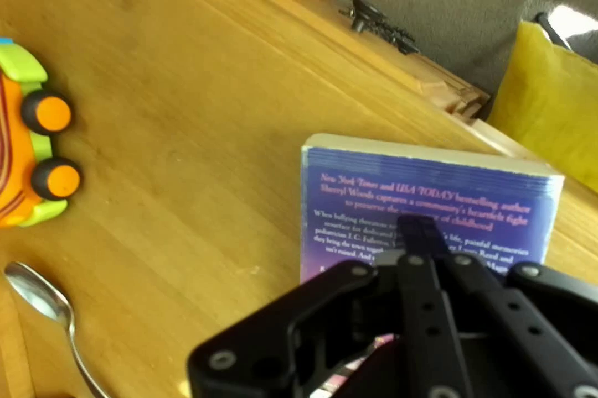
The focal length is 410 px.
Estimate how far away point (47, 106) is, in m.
0.249
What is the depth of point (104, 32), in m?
0.241
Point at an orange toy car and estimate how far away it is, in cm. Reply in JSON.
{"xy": [30, 178], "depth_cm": 25.9}
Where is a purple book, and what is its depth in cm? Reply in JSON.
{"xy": [488, 195], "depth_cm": 16.0}
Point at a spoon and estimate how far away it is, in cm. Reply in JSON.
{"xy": [30, 283], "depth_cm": 30.9}
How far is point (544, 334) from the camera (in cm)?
8.7
